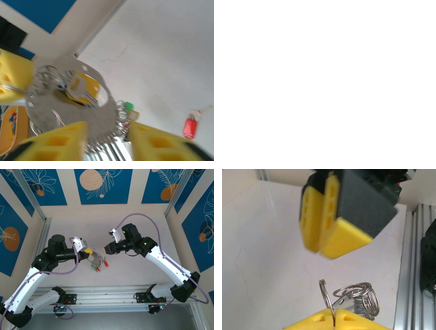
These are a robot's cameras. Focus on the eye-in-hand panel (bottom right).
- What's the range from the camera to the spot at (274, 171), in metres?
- Roughly 0.869 metres
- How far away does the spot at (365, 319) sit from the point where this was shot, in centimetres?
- Roughly 7.8 centimetres
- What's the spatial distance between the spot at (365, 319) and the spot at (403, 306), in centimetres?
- Roughly 41.6 centimetres
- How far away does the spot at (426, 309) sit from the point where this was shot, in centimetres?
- Roughly 43.4 centimetres
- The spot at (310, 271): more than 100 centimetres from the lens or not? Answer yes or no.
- No
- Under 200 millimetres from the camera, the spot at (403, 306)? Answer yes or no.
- No
